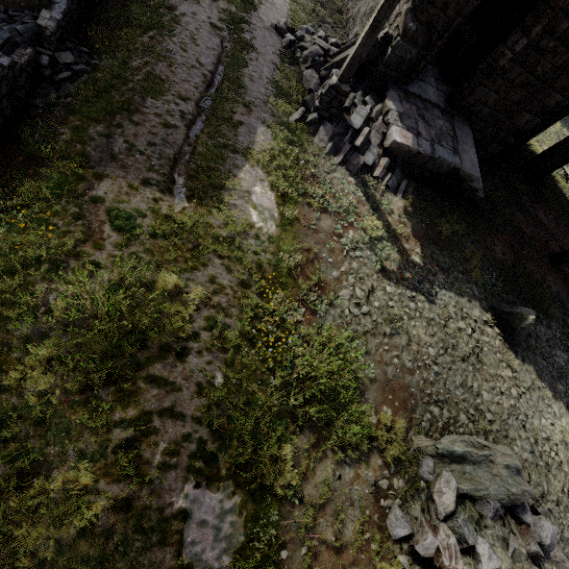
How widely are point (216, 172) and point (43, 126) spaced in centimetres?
299

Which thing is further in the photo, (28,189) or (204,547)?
(28,189)

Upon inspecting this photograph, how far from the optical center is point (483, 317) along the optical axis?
846cm

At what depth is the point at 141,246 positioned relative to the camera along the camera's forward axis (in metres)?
5.31

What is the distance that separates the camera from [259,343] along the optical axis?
17.8 ft

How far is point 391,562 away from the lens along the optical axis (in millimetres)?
4838

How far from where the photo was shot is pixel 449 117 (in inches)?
393

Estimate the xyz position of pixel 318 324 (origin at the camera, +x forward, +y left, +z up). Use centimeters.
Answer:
(621, -70, -81)

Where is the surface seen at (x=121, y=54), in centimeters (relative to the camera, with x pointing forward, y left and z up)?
(682, 351, 497)

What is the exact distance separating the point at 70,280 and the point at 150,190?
214 centimetres

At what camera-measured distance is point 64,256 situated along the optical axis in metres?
4.75

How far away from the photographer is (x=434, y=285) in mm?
8134

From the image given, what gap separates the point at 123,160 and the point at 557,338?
524 inches

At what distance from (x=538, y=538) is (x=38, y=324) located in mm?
9386

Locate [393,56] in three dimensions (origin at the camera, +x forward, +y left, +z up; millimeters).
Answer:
(8591, -3061, 6372)

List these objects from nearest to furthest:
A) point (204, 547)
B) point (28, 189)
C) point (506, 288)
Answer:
1. point (204, 547)
2. point (28, 189)
3. point (506, 288)

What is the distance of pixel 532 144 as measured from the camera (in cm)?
1535

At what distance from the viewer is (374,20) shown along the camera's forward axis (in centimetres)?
659

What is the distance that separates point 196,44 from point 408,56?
224 inches

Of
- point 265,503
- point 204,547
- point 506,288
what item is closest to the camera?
point 204,547

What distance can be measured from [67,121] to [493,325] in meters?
11.1

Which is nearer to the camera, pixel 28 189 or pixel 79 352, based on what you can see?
pixel 79 352
